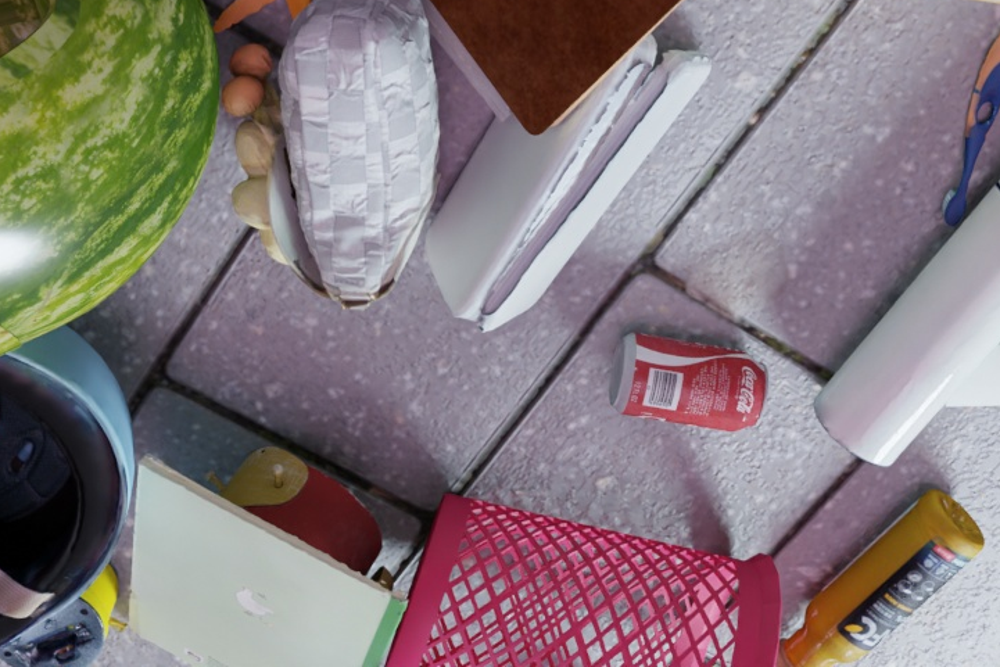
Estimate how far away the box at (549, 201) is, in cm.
76.0
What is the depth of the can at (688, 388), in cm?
83.6
